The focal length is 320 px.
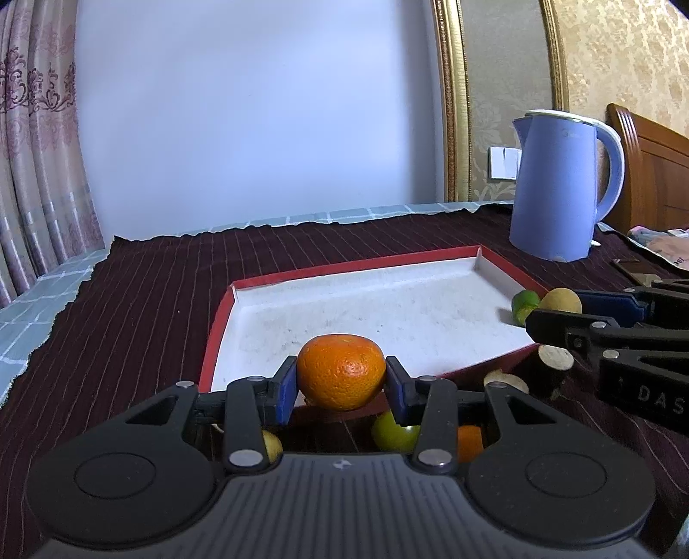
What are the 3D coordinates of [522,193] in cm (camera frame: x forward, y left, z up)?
(44.1, -28.8, 14.9)

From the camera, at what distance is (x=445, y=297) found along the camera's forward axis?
349mm

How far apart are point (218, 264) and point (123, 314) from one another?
0.174 m

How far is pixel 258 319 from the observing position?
339 mm

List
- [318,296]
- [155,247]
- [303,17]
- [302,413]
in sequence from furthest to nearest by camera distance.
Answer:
[303,17], [155,247], [318,296], [302,413]

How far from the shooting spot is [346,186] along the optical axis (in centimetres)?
92.7

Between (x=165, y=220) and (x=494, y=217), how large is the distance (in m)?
0.987

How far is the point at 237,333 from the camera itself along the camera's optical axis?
315mm

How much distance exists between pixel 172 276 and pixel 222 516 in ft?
1.616

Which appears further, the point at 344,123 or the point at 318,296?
the point at 344,123

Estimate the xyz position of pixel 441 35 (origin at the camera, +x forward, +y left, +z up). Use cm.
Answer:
(61.3, -25.7, 64.7)

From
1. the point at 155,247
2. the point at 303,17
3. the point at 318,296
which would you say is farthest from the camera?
the point at 303,17

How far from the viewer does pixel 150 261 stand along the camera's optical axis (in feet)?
1.730

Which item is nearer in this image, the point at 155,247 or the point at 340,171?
the point at 155,247

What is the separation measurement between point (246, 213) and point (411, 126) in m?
0.566

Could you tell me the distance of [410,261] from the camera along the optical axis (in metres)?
0.381

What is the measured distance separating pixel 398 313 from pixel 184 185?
88.5 cm

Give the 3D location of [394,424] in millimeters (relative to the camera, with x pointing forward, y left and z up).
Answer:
(179, -31, -83)

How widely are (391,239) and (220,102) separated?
0.700 m

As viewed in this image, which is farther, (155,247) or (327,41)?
(327,41)

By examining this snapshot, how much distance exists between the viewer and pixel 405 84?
0.777 metres

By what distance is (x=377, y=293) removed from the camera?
370 millimetres

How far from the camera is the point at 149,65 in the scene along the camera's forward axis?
712 mm
